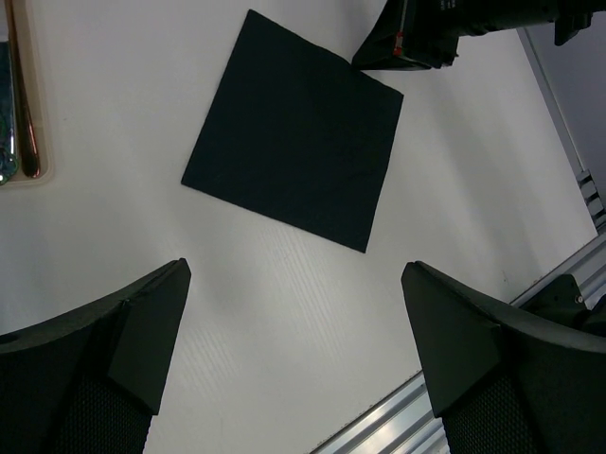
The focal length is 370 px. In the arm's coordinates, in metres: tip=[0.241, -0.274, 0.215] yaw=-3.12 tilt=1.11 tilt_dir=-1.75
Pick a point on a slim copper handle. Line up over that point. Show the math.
Slim copper handle: at (24, 128)
Going straight down, the gripper lands at: (213, 288)
Gap right in the picture ~ -0.152 m
Gap up in the picture ~ 0.120 m
Picture right, in the arm's axes = (cos(yaw), sin(yaw)) = (cos(-3.12), sin(-3.12)) = (-1.000, -0.022)
Picture up, in the arm's axes = (-sin(yaw), cos(yaw)) = (0.022, -1.000)
Move = gap right * picture right + gap up * picture up = -0.152 * (-1.000, -0.022) + 0.120 * (0.022, -1.000) = (0.155, -0.117) m
New position = tip + move = (0.241, -0.274) + (0.155, -0.117) = (0.396, -0.391) m
Distance to move = sqrt(0.155**2 + (-0.117)**2) = 0.194 m
Already lined up (within 0.02 m)? 0.194 >= 0.02, so no
